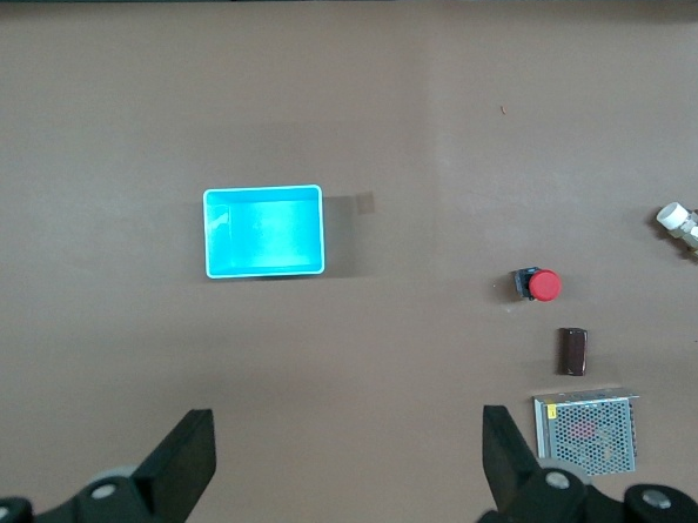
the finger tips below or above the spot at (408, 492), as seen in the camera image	above
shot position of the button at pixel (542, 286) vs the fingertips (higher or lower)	higher
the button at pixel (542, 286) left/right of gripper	right
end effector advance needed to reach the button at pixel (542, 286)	38.6 centimeters
